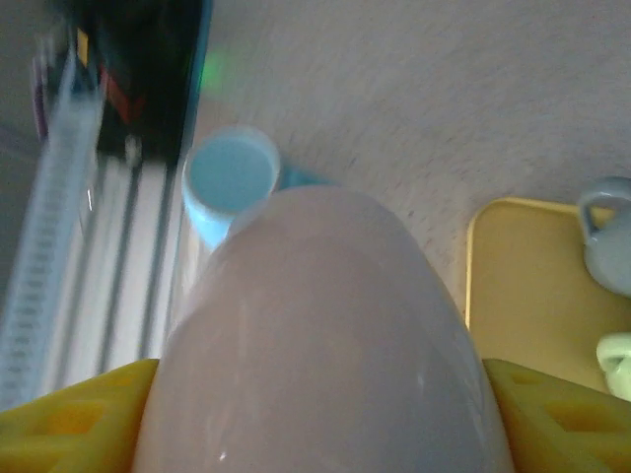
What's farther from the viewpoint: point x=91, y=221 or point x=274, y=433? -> It's point x=91, y=221.
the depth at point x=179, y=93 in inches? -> I'd estimate 13.6 in.
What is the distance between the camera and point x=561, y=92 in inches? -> 13.9 in.
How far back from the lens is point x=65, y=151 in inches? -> It's about 13.3 in away.
